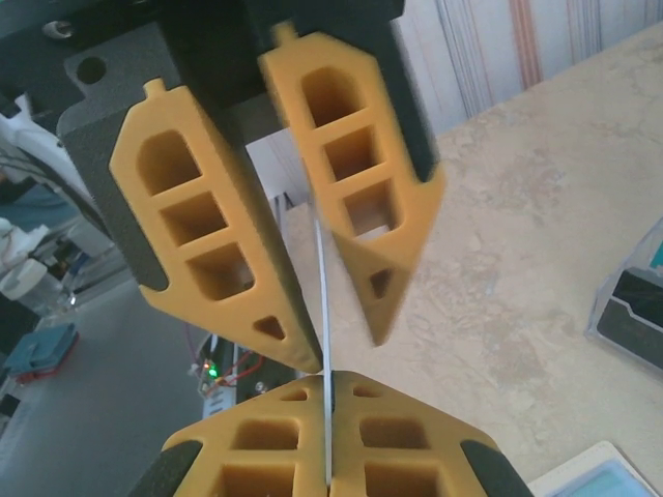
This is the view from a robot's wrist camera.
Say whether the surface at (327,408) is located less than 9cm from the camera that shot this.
Yes
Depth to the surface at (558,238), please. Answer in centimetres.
Approx. 41.6cm
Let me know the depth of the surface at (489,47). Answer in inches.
Approx. 25.9in
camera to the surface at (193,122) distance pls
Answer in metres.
Approx. 0.078m
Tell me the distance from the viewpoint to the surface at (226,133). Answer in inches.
Approx. 4.2in
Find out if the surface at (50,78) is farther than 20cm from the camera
No
